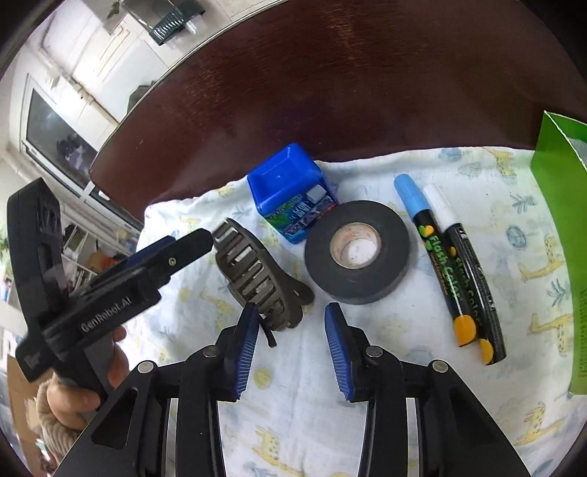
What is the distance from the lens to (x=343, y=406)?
0.117 metres

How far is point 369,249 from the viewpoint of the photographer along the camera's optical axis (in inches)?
5.72

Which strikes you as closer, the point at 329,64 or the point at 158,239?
the point at 329,64

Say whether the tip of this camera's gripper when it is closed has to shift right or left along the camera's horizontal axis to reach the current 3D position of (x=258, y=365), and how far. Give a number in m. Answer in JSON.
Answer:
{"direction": "left", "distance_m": 0.027}

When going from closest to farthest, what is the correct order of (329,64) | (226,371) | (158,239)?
(226,371) < (329,64) < (158,239)

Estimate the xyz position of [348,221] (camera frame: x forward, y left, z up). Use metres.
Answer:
(0.160, -0.041, 0.022)

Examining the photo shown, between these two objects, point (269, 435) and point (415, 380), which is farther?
point (269, 435)

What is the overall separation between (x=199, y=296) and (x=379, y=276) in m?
0.178

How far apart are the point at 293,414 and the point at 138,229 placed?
223.6 cm

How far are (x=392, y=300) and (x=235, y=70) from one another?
0.201 metres

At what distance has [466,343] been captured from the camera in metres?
0.093

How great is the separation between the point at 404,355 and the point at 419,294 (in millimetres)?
41

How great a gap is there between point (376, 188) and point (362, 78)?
0.094m

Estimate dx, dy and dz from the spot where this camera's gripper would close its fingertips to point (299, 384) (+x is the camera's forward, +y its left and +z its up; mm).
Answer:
(8, -4, -55)

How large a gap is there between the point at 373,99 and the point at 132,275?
7.40 inches

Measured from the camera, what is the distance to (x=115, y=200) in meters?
0.320

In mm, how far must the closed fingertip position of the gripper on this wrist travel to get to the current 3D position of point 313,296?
37

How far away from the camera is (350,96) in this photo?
134 mm

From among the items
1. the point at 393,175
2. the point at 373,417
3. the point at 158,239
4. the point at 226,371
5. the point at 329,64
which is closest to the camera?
the point at 373,417

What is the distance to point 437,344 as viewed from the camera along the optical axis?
110 millimetres

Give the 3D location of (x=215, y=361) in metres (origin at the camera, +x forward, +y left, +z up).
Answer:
(0.071, 0.027, -0.040)

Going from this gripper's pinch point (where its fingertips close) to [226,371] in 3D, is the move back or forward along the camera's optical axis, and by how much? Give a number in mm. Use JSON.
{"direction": "back", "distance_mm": 59}

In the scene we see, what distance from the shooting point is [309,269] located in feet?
0.512

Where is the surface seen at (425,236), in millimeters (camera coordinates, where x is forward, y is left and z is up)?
(133, -89, 10)

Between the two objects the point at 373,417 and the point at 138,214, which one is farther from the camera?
the point at 138,214

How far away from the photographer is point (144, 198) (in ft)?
0.992

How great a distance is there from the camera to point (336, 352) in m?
0.088
